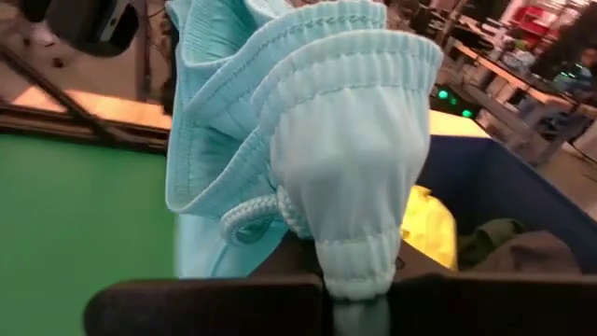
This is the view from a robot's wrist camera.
Please indicate whether the robot's gripper is to the left or right of the drawstring near 248,221 in the image.
1) left
2) right
Answer:
2
If the drawstring near 248,221 were picked up and set down at the waistband near 359,257, which way would it have moved across the image: left or right?
1) left
2) right
Answer:
2
Against the drawstring near 248,221 as a reference, what is the depth of the waistband near 359,257 relative to the camera? Pick farther or closer.
1) farther
2) closer
Answer:
2
